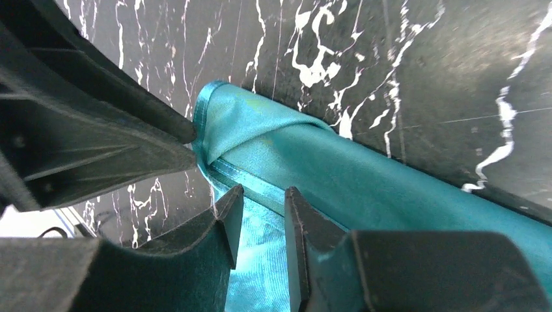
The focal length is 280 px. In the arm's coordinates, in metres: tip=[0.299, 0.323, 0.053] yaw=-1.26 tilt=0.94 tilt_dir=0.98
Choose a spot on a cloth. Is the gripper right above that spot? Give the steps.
Cloth: pixel (267, 149)
Going straight down, the gripper lands at: (286, 183)
Offset right in the picture ≈ -0.011 m
Offset up in the picture ≈ 0.019 m
Picture right, in the arm's axes = (cos(yaw), sin(yaw)) = (cos(-1.26), sin(-1.26)) = (0.306, -0.952)
Picture up, in the arm's axes = (-sin(yaw), cos(yaw)) = (0.952, 0.306)
Move = offset right × picture right + offset up × picture up = -0.011 × (0.306, -0.952) + 0.019 × (0.952, 0.306) = (0.015, 0.016) m
Target = tip + move = (0.299, 0.323) + (0.015, 0.016) = (0.314, 0.339) m
Distance to move = √(0.015² + 0.016²) = 0.022 m
Lined up (within 0.02 m)? 0.022 ≥ 0.02, so no
